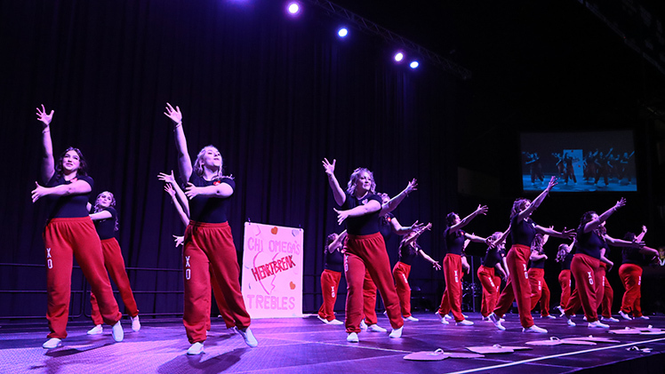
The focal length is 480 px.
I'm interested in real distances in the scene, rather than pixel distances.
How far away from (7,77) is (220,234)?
604 cm

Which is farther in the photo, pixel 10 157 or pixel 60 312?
pixel 10 157

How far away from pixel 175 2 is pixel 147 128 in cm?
274

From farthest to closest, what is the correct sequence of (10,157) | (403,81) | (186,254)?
(403,81) → (10,157) → (186,254)

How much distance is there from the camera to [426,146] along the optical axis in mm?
14133

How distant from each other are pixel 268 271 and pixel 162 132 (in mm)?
3308

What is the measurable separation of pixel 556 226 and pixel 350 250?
12945mm

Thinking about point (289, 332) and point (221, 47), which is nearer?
point (289, 332)

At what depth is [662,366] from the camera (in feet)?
12.0

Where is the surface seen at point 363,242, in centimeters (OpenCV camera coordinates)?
(30, 54, 471)

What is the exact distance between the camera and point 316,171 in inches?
451

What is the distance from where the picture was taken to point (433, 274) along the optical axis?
13.3 m

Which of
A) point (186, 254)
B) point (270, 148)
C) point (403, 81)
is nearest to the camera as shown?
point (186, 254)

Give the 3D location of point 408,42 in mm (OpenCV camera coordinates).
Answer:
(2096, -3996, 13180)

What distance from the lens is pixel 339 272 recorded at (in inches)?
311

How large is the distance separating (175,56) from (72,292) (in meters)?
4.78

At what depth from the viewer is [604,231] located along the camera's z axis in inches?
309

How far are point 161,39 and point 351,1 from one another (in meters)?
4.75

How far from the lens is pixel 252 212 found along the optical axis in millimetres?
10078

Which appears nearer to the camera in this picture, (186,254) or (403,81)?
(186,254)

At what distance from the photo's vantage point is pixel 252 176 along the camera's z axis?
33.5ft

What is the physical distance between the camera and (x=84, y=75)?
819 cm

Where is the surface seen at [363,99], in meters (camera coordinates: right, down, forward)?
(0.82, -2.32, 12.72)
